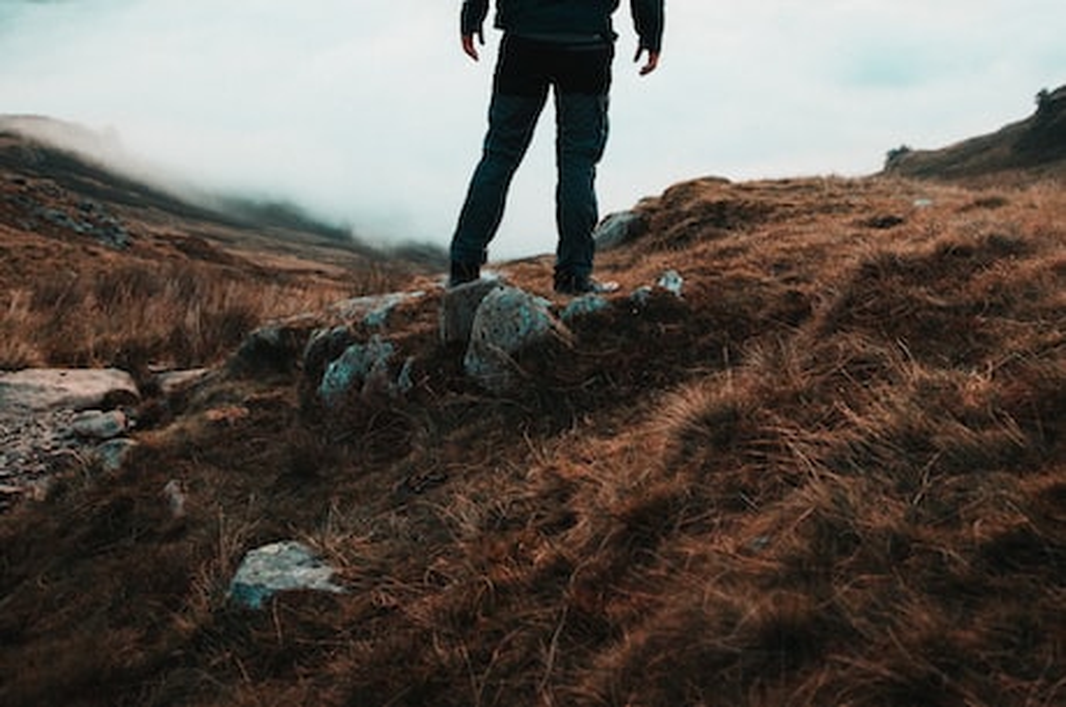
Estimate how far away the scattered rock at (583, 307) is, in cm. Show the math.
Edges: (559, 313), (607, 299)
Real size ≈ 31.3 cm
Size in pixels = √((607 − 559)² + (313 − 299)²) = 50 px
Focal length ≈ 830 px
Depth = focal length × real size / size in pixels = 830 × 31.3 / 50 = 519.6 cm
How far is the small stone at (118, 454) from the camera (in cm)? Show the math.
Edges: (95, 449), (133, 449)
Real size ≈ 25.6 cm
Size in pixels = 133 − 95 = 38 px
Depth = focal length × real size / size in pixels = 830 × 25.6 / 38 = 559.2 cm
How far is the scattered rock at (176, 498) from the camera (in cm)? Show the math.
Edges: (169, 480), (181, 517)
Real size ≈ 22.3 cm
Size in pixels = √((181 − 169)² + (517 − 480)²) = 39 px
Depth = focal length × real size / size in pixels = 830 × 22.3 / 39 = 474.6 cm
